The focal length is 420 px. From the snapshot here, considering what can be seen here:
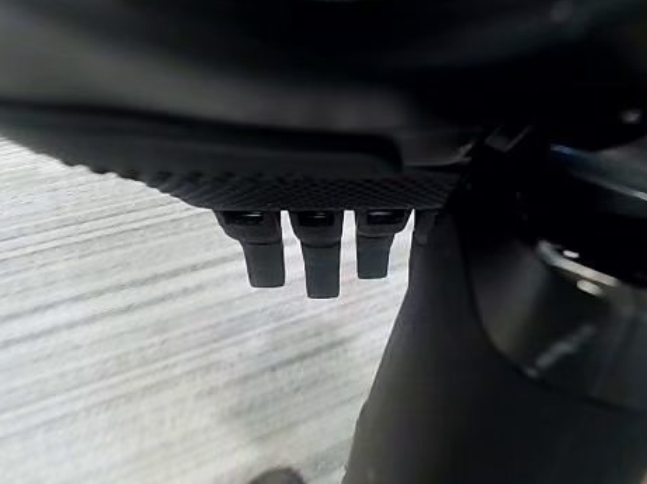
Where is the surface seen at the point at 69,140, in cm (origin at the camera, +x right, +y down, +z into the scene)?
(-3.6, -1.4, 6.6)

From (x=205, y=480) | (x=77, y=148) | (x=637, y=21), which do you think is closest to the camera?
(x=637, y=21)

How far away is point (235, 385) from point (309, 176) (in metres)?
0.527

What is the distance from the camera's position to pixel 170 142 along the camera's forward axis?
0.063 m

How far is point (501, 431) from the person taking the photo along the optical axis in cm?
6.1

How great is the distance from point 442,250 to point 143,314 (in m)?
0.566

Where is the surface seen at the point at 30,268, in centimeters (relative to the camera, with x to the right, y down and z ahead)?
(-36.7, 3.5, 57.8)

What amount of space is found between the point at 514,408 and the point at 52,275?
63.5 cm

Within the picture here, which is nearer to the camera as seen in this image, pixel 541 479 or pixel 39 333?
pixel 541 479

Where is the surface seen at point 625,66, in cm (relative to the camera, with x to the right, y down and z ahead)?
(3.8, -2.2, 5.0)

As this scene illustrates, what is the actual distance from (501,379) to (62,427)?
1.994 feet

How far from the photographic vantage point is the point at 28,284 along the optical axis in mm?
572

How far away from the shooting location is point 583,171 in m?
0.062

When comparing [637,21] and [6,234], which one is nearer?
[637,21]

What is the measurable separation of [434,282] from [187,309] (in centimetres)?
54.7

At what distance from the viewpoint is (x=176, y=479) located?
1.698 feet

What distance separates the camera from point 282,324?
1.880 feet

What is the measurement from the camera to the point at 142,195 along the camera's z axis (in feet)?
2.002

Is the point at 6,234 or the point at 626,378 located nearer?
the point at 626,378

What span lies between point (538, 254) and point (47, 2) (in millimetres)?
65

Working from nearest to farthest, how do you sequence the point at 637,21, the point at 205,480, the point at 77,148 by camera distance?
the point at 637,21, the point at 77,148, the point at 205,480

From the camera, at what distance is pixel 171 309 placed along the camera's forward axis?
0.572 meters

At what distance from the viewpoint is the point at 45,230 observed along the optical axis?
1.945ft
